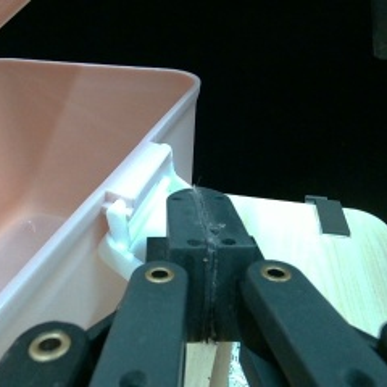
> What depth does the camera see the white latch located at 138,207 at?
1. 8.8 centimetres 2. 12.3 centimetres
1
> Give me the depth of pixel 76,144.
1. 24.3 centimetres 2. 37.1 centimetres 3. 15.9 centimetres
1
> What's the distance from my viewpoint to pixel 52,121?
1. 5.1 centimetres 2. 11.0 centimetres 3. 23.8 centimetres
3
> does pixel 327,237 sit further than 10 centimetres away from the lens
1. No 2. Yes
2
